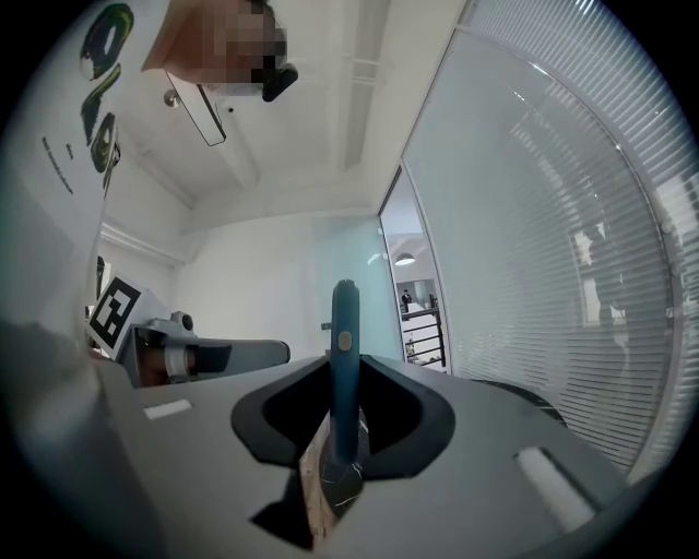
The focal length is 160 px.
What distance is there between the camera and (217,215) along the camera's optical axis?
205.3 cm

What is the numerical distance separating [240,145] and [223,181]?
2.512 ft

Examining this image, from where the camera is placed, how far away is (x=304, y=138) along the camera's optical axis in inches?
75.30

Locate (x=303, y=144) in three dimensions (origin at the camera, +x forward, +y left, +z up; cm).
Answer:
(201.2, 69.0, 192.8)

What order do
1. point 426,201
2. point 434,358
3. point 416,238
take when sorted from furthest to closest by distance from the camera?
point 416,238 > point 434,358 > point 426,201

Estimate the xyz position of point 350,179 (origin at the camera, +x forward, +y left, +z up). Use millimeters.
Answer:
(2420, -5, 1528)

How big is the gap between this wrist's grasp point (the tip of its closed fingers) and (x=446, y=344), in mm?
1190

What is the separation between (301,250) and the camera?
6.497ft

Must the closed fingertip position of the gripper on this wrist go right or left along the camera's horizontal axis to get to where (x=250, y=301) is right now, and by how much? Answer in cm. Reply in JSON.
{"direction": "left", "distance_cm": 119.1}

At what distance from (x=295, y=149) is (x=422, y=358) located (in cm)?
367.8

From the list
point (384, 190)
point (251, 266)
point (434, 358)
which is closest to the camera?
point (384, 190)

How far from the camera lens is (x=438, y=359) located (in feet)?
7.097

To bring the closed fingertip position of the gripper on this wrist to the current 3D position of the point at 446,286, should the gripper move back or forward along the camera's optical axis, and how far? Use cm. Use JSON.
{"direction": "forward", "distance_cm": 87.8}

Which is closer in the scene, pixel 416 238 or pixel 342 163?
pixel 342 163

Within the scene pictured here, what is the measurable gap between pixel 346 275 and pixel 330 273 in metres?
0.197

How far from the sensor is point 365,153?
2.154 meters

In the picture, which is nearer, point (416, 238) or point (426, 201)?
point (426, 201)

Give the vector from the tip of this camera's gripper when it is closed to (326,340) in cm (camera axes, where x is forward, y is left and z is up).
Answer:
(166.7, 26.1, -68.6)

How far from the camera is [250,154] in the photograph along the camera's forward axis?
189.7 centimetres

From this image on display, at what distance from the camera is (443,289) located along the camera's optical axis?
39.75 inches

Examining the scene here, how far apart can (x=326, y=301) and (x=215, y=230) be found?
1.934 m

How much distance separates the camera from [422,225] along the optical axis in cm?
117.4

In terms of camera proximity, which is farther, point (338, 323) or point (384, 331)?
point (384, 331)

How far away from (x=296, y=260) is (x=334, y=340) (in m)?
1.978

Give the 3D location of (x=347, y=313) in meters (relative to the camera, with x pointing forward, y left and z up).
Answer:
(0.095, 0.001, -0.023)

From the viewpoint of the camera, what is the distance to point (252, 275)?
1868 millimetres

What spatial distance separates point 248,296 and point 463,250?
2157 millimetres
